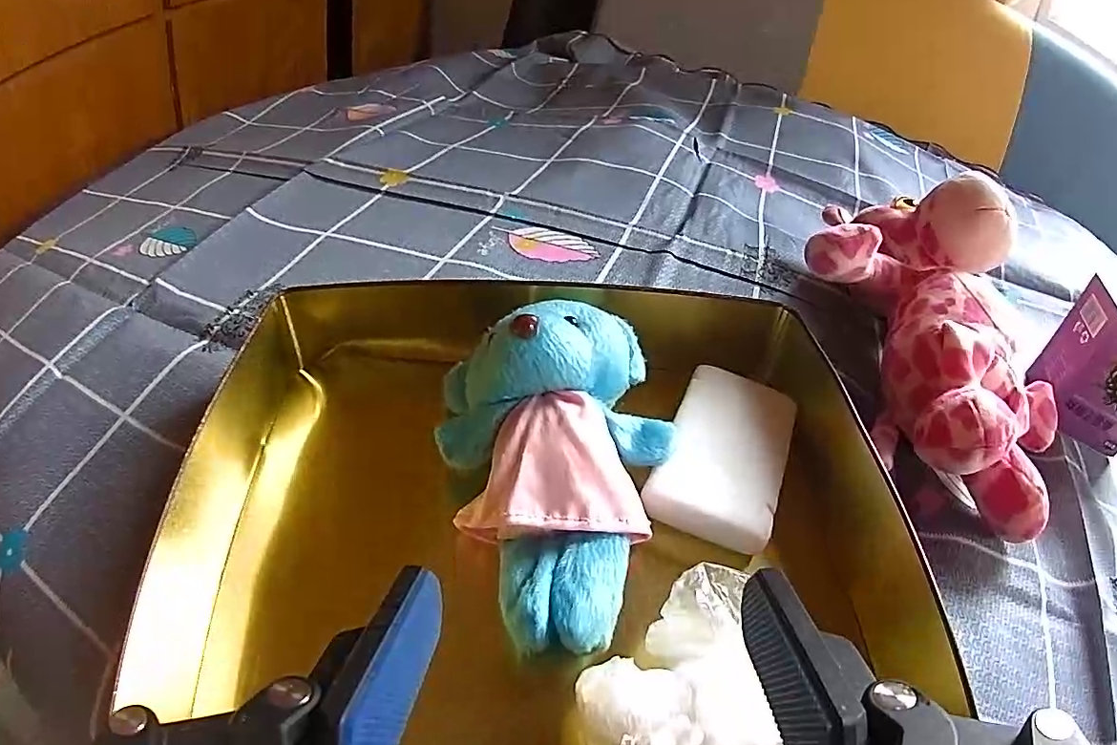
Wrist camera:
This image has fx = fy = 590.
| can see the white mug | N |
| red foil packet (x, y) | can't see any red foil packet |
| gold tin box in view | Y |
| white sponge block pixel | column 723, row 472 |
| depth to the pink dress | 223 millimetres |
